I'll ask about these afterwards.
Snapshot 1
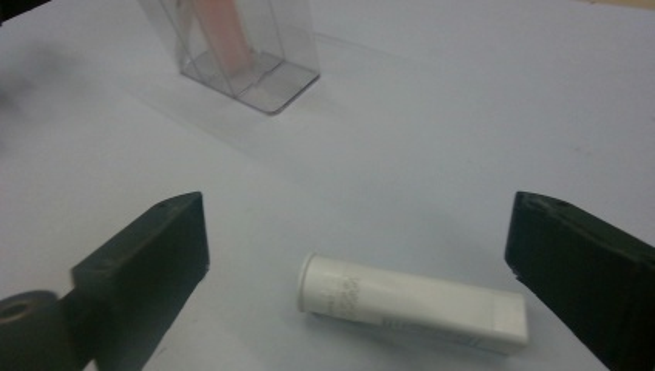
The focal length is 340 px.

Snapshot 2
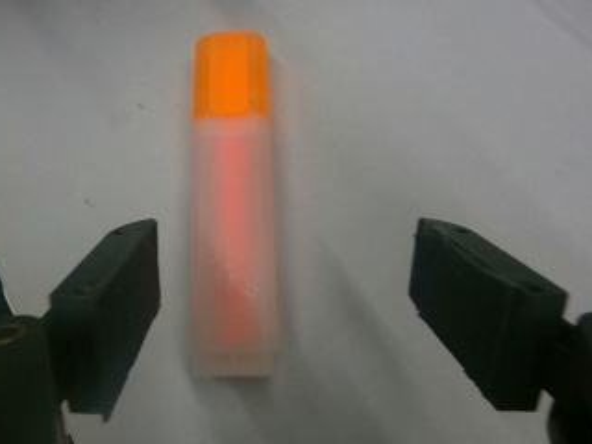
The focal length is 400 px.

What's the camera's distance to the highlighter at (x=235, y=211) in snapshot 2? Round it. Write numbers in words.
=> thirteen centimetres
